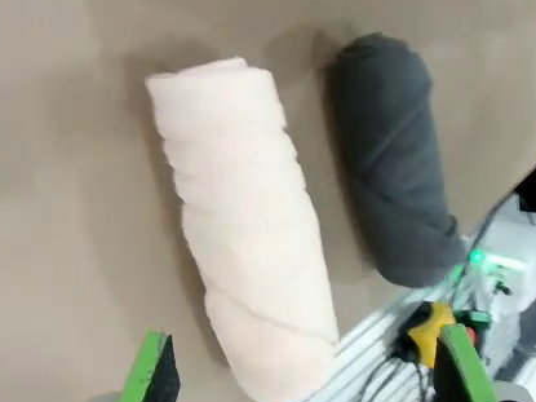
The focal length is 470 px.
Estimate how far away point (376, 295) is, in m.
0.434
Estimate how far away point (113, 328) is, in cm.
26.8
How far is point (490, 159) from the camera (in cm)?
57.8
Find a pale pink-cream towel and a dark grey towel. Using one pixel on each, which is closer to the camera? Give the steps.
Pale pink-cream towel: pixel (242, 222), depth ~ 25.1 cm
Dark grey towel: pixel (393, 158), depth ~ 34.5 cm
Compare the depths: 25.1 < 34.5
Closer to the camera: pale pink-cream towel
